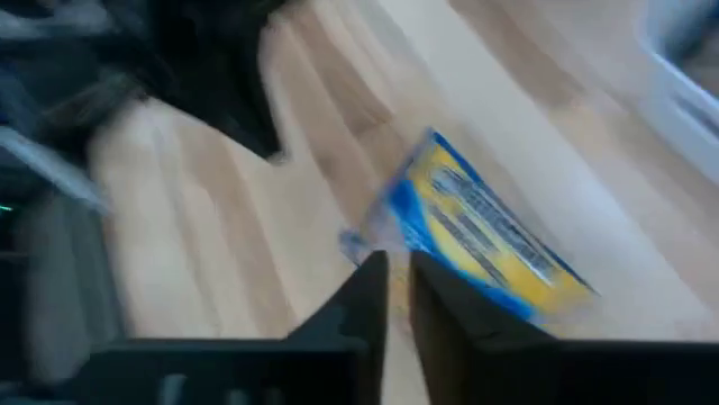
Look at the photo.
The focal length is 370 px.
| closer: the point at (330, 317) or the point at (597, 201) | the point at (330, 317) |
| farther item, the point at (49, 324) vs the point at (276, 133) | the point at (49, 324) |
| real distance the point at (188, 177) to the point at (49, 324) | 13.1 inches |
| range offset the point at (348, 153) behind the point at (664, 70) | 6.4 inches |
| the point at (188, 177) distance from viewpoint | 16.9 inches |
